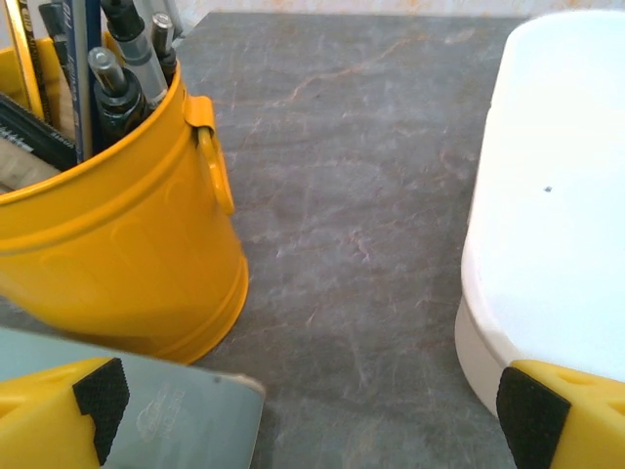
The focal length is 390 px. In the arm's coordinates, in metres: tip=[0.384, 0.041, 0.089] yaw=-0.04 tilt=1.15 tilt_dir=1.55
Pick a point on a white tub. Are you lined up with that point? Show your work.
White tub: pixel (557, 195)
Spot straight below the gripper: (323, 447)
Error right in the image ~ 0.137 m
Error up in the image ~ 0.125 m
Image right, in the arm's axes = (cos(yaw), sin(yaw)) = (cos(-0.04), sin(-0.04)) = (0.999, -0.040)
Image up, in the arm's axes = (-sin(yaw), cos(yaw)) = (0.040, 0.999)
Move = error right * image right + error up * image up = 0.137 * (0.999, -0.040) + 0.125 * (0.040, 0.999) = (0.142, 0.119) m
Target = tip + move = (0.384, 0.041) + (0.142, 0.119) = (0.526, 0.160) m
Distance to move = sqrt(0.142**2 + 0.119**2) = 0.185 m
Lined up (within 0.02 m)? 0.185 >= 0.02, so no
